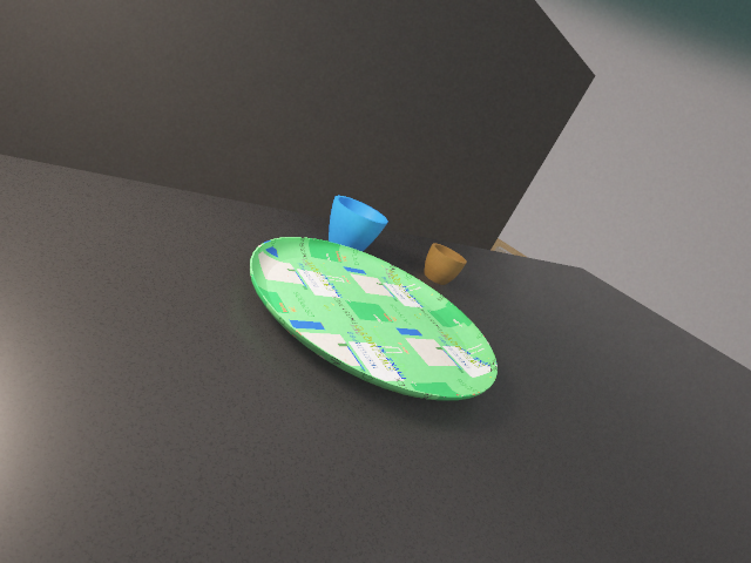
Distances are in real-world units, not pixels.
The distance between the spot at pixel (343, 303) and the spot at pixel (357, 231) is 15.1 cm.
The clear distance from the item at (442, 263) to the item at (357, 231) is 8.2 cm.
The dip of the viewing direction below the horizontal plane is 20°.
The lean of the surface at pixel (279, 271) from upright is 90°.
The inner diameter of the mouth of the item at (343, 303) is 25.4 cm.
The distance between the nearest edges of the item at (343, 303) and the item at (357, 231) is 2.5 cm.
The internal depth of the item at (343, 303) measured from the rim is 1.4 cm.
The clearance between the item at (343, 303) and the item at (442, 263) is 8.0 cm.
